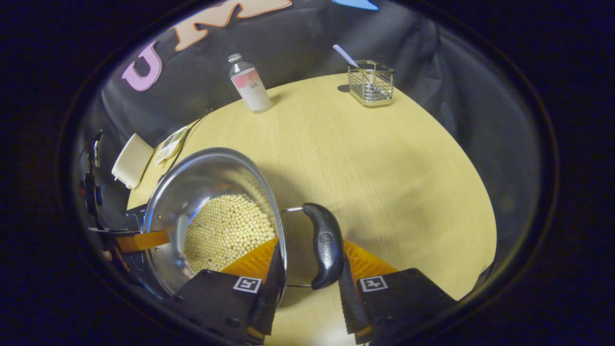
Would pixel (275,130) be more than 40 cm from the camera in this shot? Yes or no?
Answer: No
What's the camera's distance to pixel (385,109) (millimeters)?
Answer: 266 mm
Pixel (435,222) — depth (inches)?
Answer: 5 in
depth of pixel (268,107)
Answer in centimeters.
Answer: 35 cm
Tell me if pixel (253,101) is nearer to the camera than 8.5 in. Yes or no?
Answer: No
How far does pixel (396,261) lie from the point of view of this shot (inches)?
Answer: 5 in
